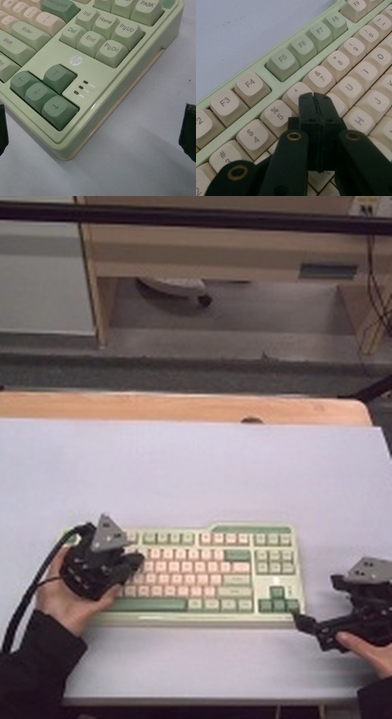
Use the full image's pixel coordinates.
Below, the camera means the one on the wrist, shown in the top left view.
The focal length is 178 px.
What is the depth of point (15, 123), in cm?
14.5
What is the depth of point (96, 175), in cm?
11.4
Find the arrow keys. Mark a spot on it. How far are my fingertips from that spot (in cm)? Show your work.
Where the fingertips would meet: pixel (90, 108), depth ≈ 11.2 cm
Arrow keys: pixel (42, 92), depth ≈ 11.9 cm
Forward = object depth − fingertip depth = 11.9 − 11.2 = 0.7 cm
Right of the fingertips ≈ -3.1 cm
Down from the fingertips ≈ -1.0 cm
Total distance = √(forward² + right² + down²) = √(0.7² + (-3.1)² + (-1.0)²) = 3.3 cm
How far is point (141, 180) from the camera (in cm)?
10.8
